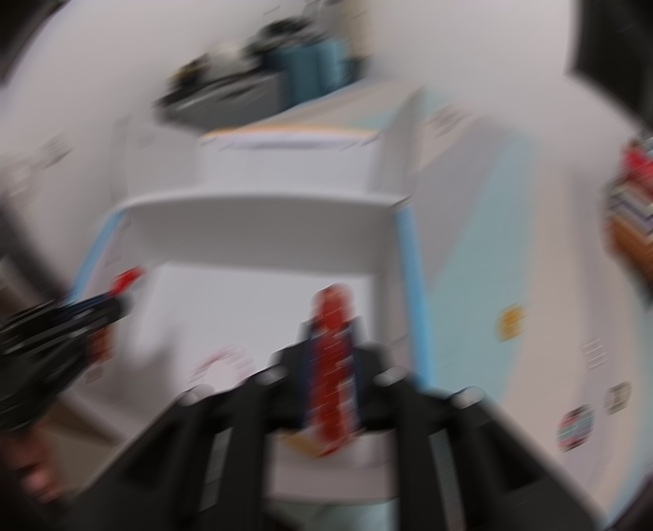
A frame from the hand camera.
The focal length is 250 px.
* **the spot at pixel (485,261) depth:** 344 mm
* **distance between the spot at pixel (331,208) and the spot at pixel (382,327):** 141 mm
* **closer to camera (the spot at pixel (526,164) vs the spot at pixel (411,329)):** the spot at pixel (411,329)
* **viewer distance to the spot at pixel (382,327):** 273 mm
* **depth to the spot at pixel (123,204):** 225 mm
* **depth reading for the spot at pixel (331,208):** 233 mm
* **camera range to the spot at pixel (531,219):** 438 mm
